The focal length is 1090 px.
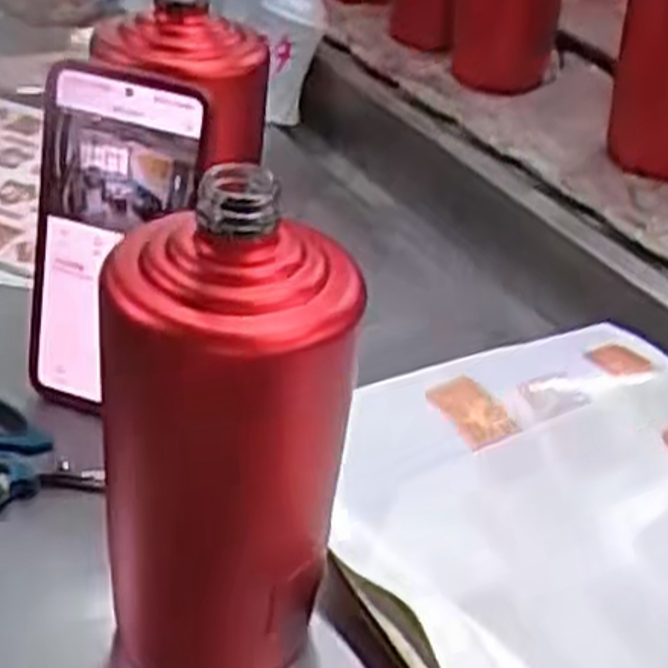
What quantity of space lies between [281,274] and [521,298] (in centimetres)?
35.1

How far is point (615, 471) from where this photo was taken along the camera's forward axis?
0.517 metres

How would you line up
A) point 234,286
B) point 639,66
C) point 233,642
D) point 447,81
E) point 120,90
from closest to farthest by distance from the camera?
point 234,286 → point 233,642 → point 120,90 → point 639,66 → point 447,81

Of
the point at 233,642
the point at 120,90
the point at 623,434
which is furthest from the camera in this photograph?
the point at 623,434

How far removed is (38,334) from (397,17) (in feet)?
2.015

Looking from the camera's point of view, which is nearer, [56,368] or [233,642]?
[233,642]

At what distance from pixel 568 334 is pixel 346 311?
0.277 metres

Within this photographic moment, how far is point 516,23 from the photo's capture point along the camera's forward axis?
3.053ft

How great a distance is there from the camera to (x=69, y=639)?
441 mm

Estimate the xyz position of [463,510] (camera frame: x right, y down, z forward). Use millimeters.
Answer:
(57, 78, 483)

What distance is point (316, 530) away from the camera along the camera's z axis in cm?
38.9

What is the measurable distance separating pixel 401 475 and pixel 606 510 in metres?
0.096

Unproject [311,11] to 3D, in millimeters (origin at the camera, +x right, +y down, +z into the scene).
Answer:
(-19, -285, 964)

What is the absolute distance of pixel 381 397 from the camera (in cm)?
52.1

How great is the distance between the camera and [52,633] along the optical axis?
17.42 inches

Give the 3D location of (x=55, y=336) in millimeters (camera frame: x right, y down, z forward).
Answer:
(-136, 1, 530)

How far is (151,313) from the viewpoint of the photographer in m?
0.326

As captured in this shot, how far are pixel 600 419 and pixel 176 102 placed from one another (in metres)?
0.254

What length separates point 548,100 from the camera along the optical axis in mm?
898

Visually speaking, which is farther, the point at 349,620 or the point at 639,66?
the point at 639,66

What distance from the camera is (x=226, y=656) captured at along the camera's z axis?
409 millimetres

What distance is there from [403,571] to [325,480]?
95 mm
